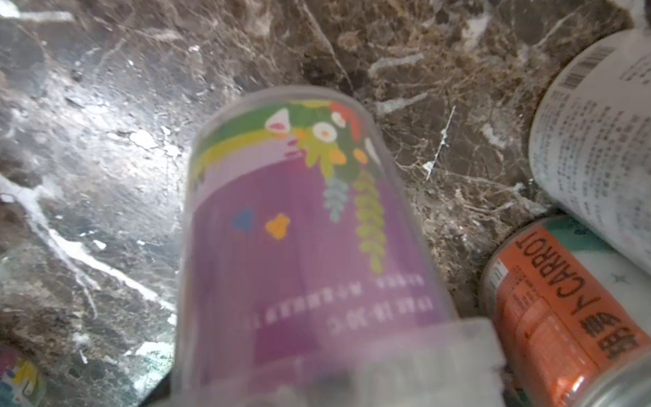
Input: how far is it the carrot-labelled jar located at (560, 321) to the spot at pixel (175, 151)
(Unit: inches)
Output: approx. 6.9 inches
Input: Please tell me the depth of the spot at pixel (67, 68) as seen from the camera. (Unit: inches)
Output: approx. 5.4 inches
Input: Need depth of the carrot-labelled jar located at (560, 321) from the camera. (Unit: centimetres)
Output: approx. 14.6 centimetres
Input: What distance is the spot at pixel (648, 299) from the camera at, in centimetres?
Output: approx. 13.2 centimetres
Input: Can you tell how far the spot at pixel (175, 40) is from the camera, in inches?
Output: approx. 5.3 inches
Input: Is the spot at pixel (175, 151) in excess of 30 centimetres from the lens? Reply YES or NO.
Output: NO
